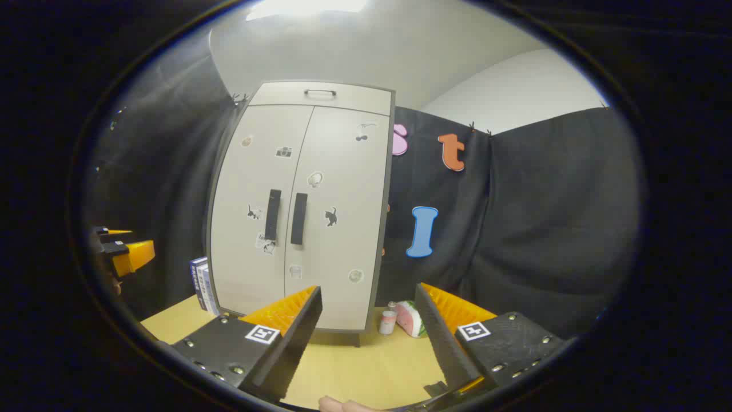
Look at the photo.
depth from camera for the shut cabinet at x=300, y=212
Give it in inches. Answer: About 18.3 inches
Estimate how far from the lens the small can at x=388, y=322 is. Give it in inches. Answer: About 27.5 inches
How much depth separates the point at x=303, y=240 from the point at x=502, y=262 in inches? Answer: About 12.5 inches
how far between the shut cabinet at x=300, y=212 and the point at x=308, y=296
Give it in inches. Answer: About 14.5 inches
How far off is the point at x=442, y=332 from the small can at x=388, y=322 in inches? Answer: About 31.7 inches
From the camera's point of view, is the point at x=308, y=296 or the point at x=442, y=332 farther away? Answer: The point at x=308, y=296
The point at x=233, y=197 or the point at x=442, y=334, farther from camera? Answer: The point at x=233, y=197
